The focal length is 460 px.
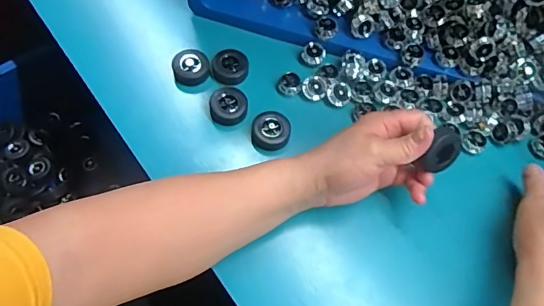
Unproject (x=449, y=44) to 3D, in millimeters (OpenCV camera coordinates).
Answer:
(188, -115, 484)

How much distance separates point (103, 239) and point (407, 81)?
0.34 metres

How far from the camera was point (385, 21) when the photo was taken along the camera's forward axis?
19.36 inches

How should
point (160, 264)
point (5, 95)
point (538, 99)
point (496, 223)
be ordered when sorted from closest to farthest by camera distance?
point (160, 264) → point (496, 223) → point (538, 99) → point (5, 95)

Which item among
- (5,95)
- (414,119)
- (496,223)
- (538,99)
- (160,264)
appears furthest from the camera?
(5,95)

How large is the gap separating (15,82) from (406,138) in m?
0.59

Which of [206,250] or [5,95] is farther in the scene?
[5,95]

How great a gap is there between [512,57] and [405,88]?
0.12 metres

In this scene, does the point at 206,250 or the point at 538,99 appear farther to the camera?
the point at 538,99

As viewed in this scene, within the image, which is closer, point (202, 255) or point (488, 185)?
point (202, 255)

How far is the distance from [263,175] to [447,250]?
0.617 ft

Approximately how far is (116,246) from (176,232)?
1.77 inches

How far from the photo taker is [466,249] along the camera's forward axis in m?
0.42

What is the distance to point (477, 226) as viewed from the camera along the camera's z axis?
43.1 cm

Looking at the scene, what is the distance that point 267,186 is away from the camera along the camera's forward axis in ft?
1.24

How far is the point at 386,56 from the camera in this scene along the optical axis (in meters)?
0.49

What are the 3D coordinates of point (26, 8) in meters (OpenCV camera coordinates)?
(-0.729, -0.427, 1.353)

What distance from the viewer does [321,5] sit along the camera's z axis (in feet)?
1.65

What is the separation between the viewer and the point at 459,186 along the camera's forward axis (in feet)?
1.47

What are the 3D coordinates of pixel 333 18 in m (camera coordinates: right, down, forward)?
(0.069, -0.149, 0.506)

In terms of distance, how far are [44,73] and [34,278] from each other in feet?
1.55

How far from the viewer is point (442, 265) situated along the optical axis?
41.5cm

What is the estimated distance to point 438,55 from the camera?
1.602 ft
